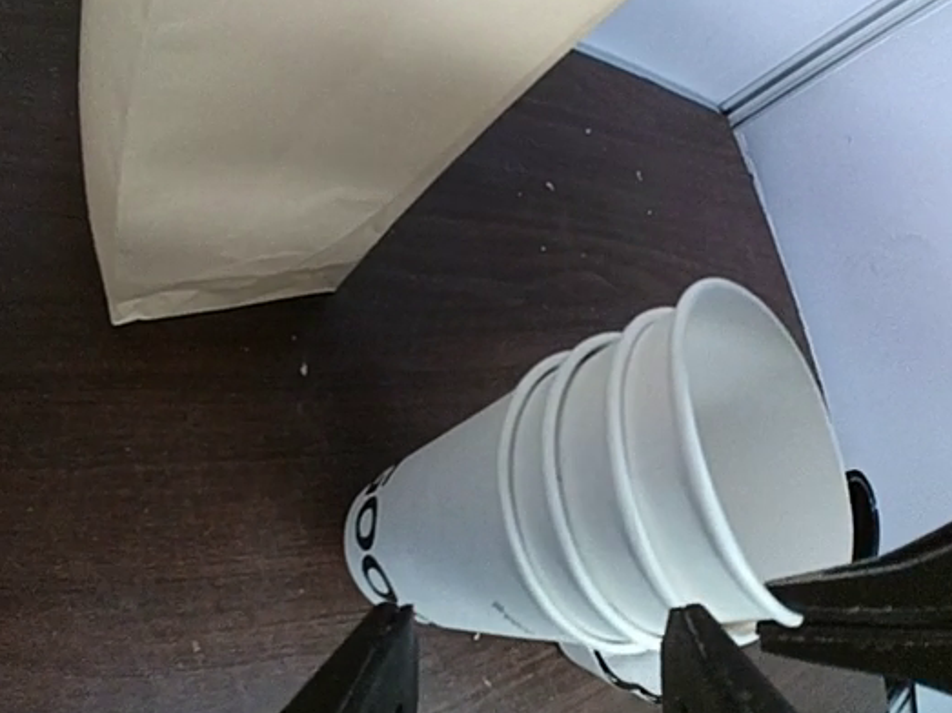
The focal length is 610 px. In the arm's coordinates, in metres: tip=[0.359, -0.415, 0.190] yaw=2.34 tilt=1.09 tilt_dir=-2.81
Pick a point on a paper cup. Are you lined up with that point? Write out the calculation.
Paper cup: at (734, 464)
Where the gripper would land if it went straight down: (266, 609)
Gap right in the image: about 0.093 m
Gap up in the image: about 0.049 m
Image right, in the arm's axes = (cos(yaw), sin(yaw)) = (cos(2.34), sin(2.34)) = (-0.696, 0.718)
Image up, in the arm's axes = (-sin(yaw), cos(yaw)) = (-0.718, -0.696)
Move = gap right * image right + gap up * image up = 0.093 * (-0.696, 0.718) + 0.049 * (-0.718, -0.696) = (-0.100, 0.033) m
Goal = tip + move = (0.359, -0.415) + (-0.100, 0.033) = (0.259, -0.382) m
Length of the move = sqrt((-0.100)^2 + 0.033^2) = 0.105 m
Lined up (within 0.02 m)? 0.105 >= 0.02, so no
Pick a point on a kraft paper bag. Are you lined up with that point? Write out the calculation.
Kraft paper bag: at (306, 35)
Where the gripper would land if it went straight down: (266, 609)
Gap right in the image: about -0.062 m, ignoring height (the point only appears right of the landing spot because of the viewpoint)
Gap up in the image: about 0.111 m
Image right, in the arm's axes = (cos(yaw), sin(yaw)) = (cos(2.34), sin(2.34)) = (-0.696, 0.718)
Image up, in the arm's axes = (-sin(yaw), cos(yaw)) = (-0.718, -0.696)
Move = gap right * image right + gap up * image up = -0.062 * (-0.696, 0.718) + 0.111 * (-0.718, -0.696) = (-0.037, -0.122) m
Goal = tip + move = (0.359, -0.415) + (-0.037, -0.122) = (0.322, -0.537) m
Length of the move = sqrt((-0.037)^2 + (-0.122)^2) = 0.127 m
Lined up (within 0.02 m)? 0.127 >= 0.02, so no
